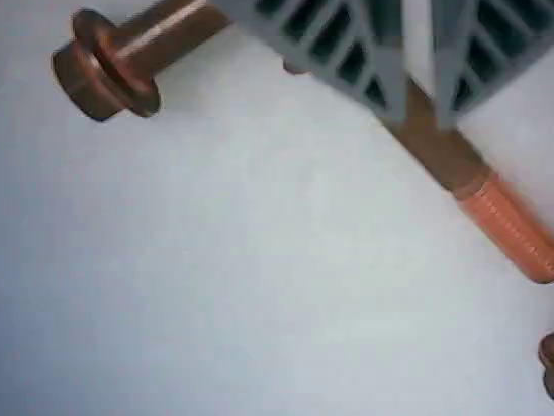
Operator: distance camera the spot at pixel (29,176)
a. 0.212 metres b. 0.648 metres c. 0.370 metres d. 1.134 metres
Robot: a. 0.212 metres
Operator: does the spot at pixel (129,415) sit further than 0.08 metres away from the lens
a. Yes b. No
Robot: a. Yes
Operator: Find the distance between the spot at pixel (264,162) and the spot at pixel (129,415).
a. 0.515 metres b. 1.084 metres c. 0.245 metres d. 0.117 metres
Robot: d. 0.117 metres
Operator: Less than 0.085 metres from the camera: is that where the spot at pixel (264,162) is?
a. No b. Yes
Robot: a. No
